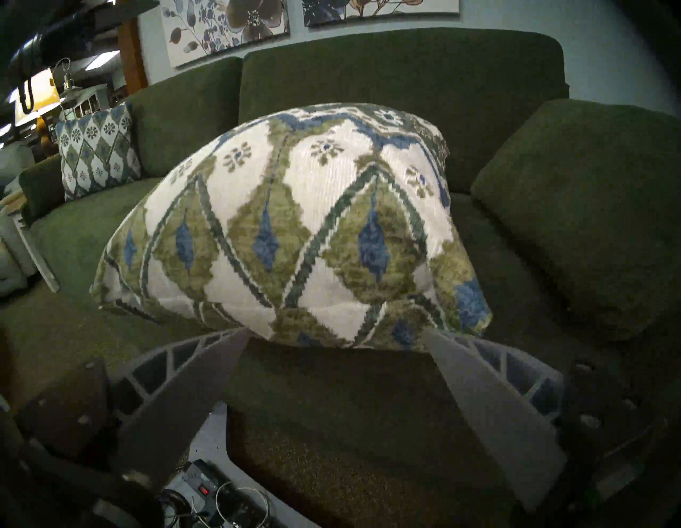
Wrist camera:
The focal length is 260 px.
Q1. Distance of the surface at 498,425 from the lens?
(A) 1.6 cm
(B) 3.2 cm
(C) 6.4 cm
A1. (C) 6.4 cm

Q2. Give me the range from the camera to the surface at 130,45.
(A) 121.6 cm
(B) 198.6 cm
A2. (A) 121.6 cm

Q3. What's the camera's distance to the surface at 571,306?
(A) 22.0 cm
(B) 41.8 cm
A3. (A) 22.0 cm

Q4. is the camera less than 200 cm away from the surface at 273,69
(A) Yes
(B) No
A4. (A) Yes

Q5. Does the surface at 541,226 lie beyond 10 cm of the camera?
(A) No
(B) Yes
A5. (B) Yes

